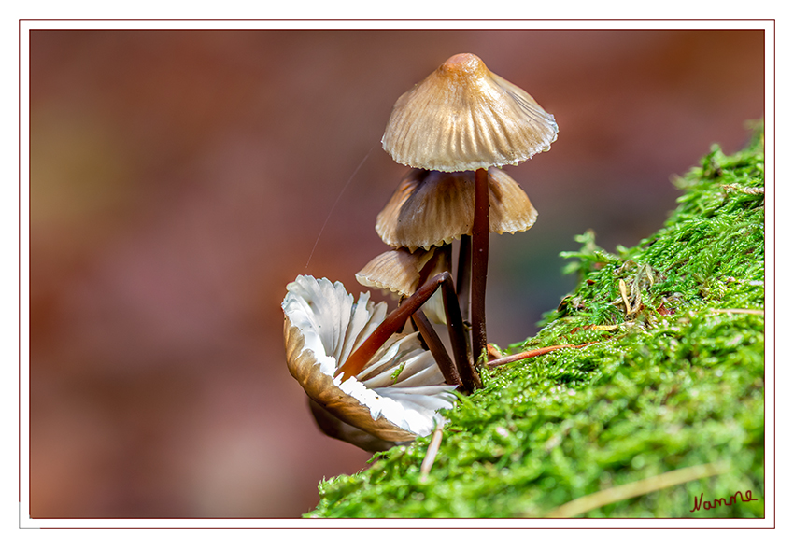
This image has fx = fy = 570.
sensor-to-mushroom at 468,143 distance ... 87 mm
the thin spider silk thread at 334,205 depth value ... 114 mm
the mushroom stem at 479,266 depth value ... 99 mm
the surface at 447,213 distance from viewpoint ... 97 mm
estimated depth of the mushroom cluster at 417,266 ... 102 mm
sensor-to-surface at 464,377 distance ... 98 mm
